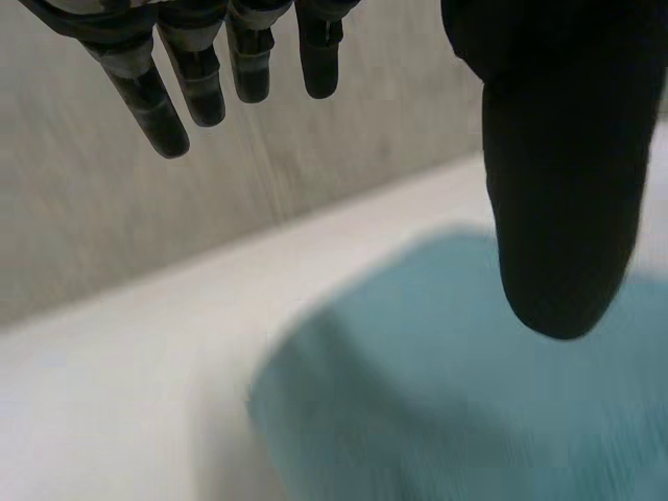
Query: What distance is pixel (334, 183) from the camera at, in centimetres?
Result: 70.8 cm.
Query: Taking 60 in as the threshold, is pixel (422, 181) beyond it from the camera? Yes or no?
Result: No.
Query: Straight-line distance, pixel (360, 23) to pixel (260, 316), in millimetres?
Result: 507 mm.
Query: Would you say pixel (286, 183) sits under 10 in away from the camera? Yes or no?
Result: No.
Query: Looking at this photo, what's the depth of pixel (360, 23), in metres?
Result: 0.654 m.
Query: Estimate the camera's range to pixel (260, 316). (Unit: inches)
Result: 16.6 in.
